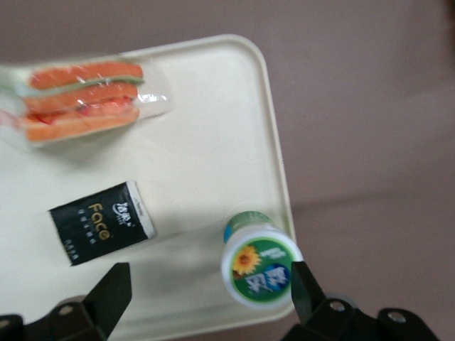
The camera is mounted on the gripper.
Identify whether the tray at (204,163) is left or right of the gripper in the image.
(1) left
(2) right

1

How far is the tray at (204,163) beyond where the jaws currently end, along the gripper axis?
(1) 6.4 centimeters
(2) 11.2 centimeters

2

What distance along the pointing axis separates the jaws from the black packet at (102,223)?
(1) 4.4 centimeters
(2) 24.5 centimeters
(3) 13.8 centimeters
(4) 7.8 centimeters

4

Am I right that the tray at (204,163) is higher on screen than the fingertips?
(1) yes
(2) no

1

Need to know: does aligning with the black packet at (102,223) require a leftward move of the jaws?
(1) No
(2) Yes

2

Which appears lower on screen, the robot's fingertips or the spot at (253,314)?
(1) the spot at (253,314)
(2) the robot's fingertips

1

